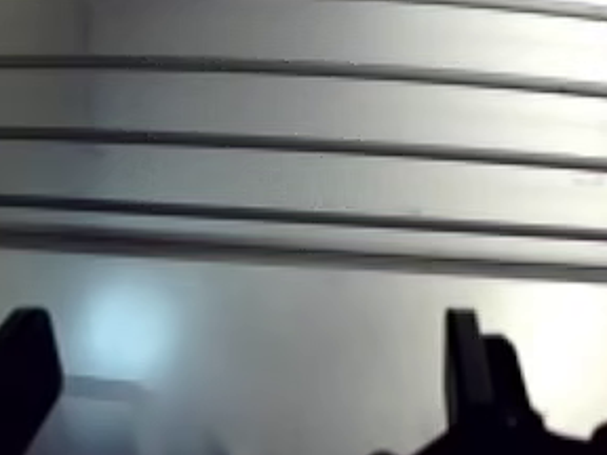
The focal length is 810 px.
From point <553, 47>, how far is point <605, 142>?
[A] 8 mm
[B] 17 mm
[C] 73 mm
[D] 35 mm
[C] 73 mm
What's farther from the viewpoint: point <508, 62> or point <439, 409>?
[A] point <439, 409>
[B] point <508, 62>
[A] point <439, 409>
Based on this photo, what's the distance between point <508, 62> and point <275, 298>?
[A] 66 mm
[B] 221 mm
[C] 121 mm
[B] 221 mm
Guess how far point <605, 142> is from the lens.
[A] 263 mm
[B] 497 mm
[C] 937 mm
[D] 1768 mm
[B] 497 mm
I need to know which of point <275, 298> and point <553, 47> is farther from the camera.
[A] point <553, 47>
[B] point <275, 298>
[B] point <275, 298>
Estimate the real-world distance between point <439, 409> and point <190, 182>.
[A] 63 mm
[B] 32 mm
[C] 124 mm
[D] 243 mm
[D] 243 mm
